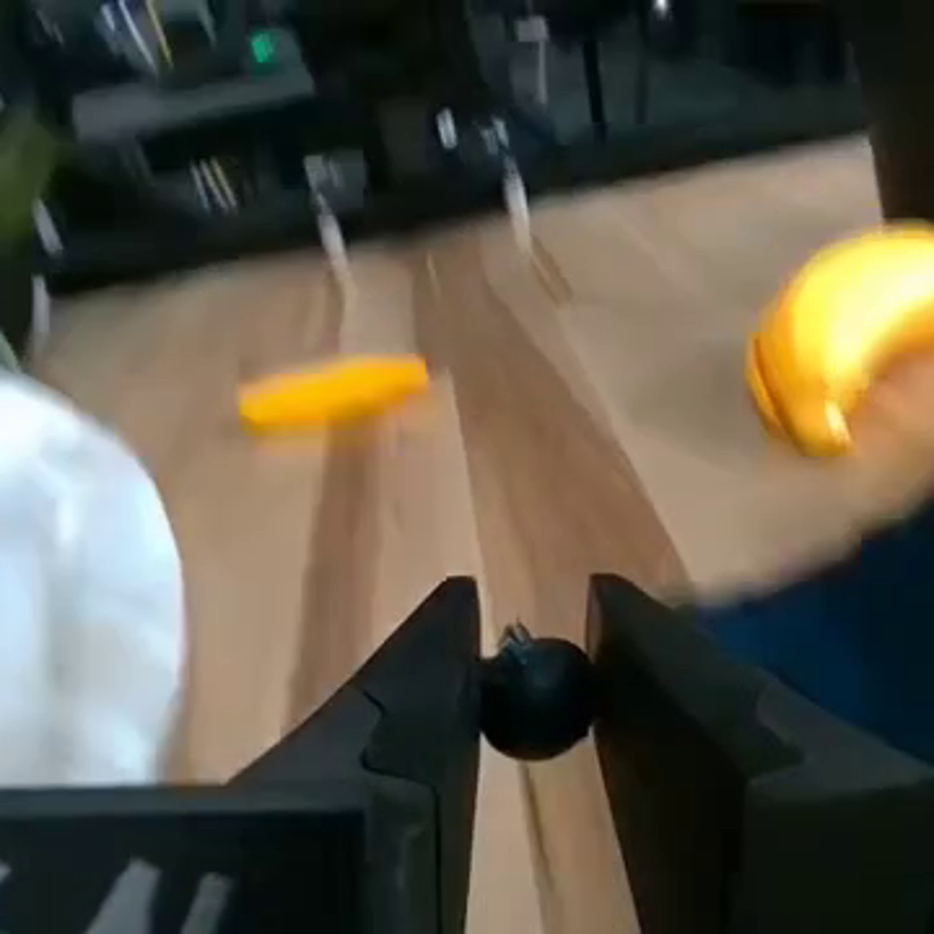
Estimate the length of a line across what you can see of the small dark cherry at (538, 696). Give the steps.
Actual size: about 1.3 cm
Edges: (538, 639), (538, 758)
Size in the image = 758 - 639 = 119 px
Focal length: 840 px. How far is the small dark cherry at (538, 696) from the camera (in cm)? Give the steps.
Distance = focal length * actual size / size in the image = 840 * 1.3 / 119 = 9.2 cm
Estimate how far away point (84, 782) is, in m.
0.13
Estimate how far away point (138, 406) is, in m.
0.33
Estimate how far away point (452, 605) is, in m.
0.10
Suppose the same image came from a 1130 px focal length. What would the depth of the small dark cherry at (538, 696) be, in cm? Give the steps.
Distance = focal length * actual size / size in the image = 1130 * 1.3 / 119 = 12.3 cm
